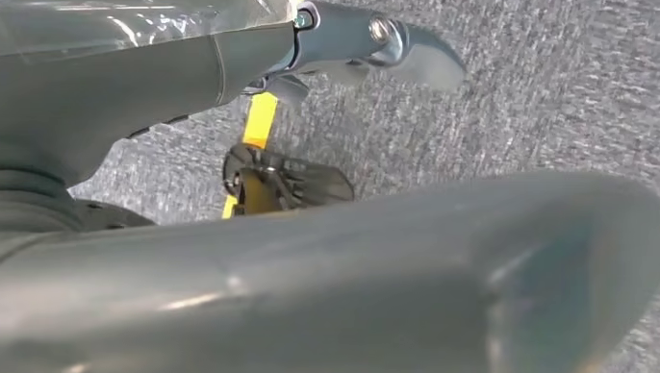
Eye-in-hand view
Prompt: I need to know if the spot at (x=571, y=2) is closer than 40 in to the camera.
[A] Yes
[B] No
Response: [A] Yes

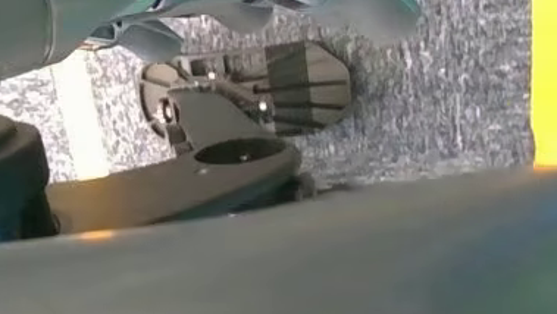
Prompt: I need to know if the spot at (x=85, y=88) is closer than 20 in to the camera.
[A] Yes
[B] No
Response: [B] No

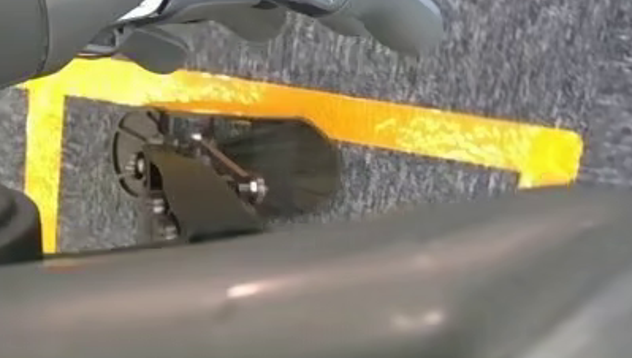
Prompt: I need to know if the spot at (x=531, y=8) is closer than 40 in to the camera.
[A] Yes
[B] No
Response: [A] Yes

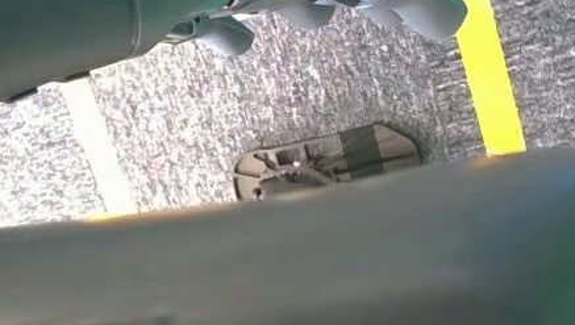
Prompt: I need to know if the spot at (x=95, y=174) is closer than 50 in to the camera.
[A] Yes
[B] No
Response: [A] Yes

